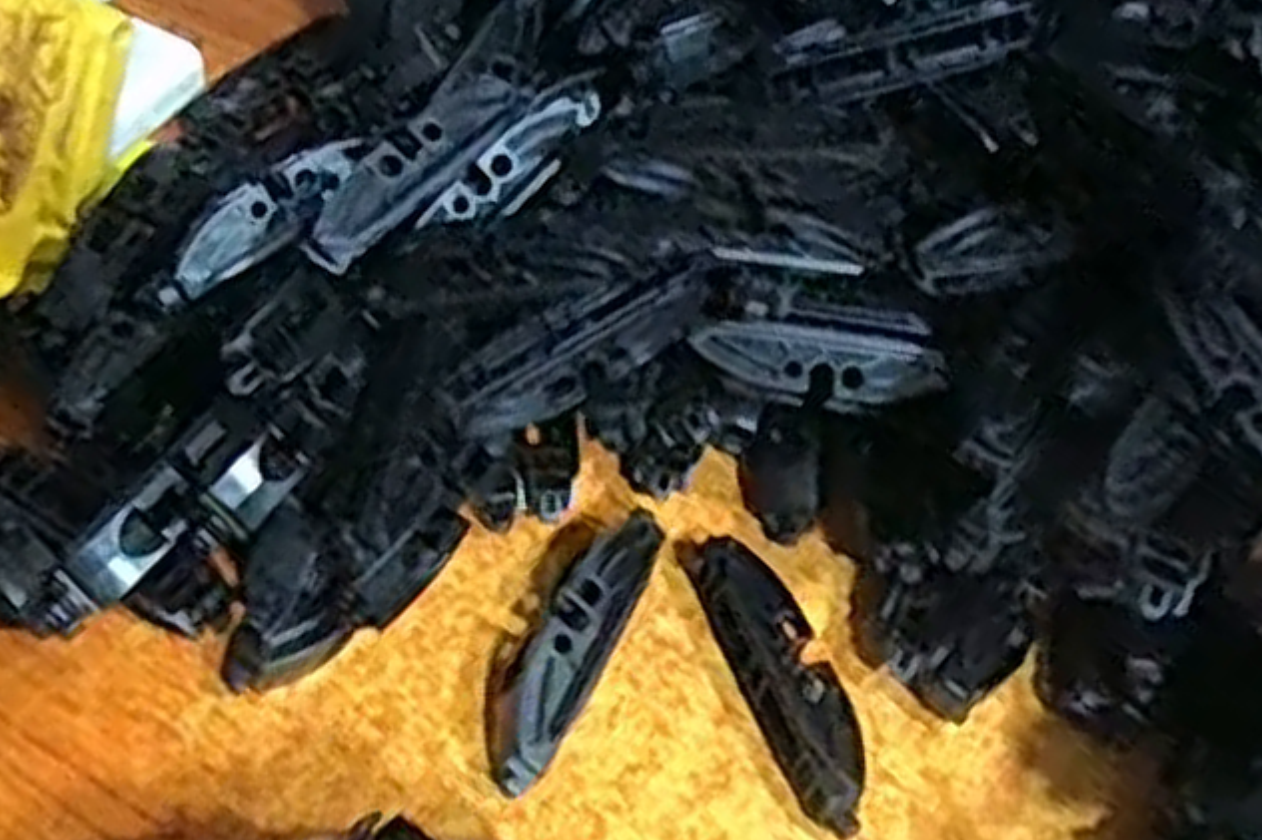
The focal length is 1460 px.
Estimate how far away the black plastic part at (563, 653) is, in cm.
37.5
